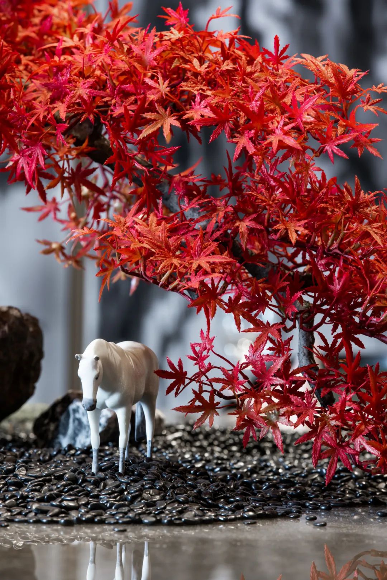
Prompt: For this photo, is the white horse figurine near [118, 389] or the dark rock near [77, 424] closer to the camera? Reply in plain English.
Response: That would be the white horse figurine.

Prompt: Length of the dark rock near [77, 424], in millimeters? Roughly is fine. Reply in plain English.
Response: Roughly 108 mm at its longest.

